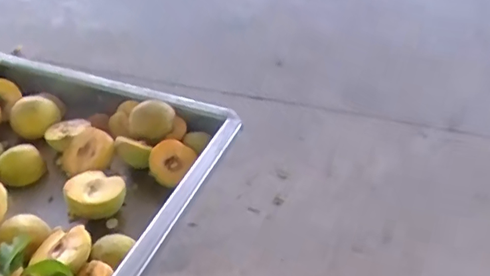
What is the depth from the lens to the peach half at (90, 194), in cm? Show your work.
Opposite edges: (62, 191), (126, 191)
Physical size parallel to the image plane ≈ 7.1 cm
Size in pixels = 126 - 62 = 64 px
Focal length ≈ 490 px
Depth = focal length · physical size / size in pixels = 490 · 7.1 / 64 = 54.4 cm
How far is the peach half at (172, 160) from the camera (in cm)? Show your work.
Opposite edges: (182, 143), (155, 180)
Physical size parallel to the image plane ≈ 5.8 cm
Size in pixels = √((182 - 155)² + (180 - 143)²) = 46 px
Depth = focal length · physical size / size in pixels = 490 · 5.8 / 46 = 61.8 cm
